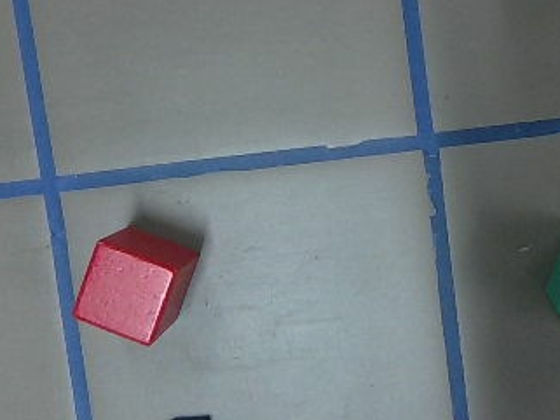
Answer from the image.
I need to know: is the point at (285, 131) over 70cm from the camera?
no
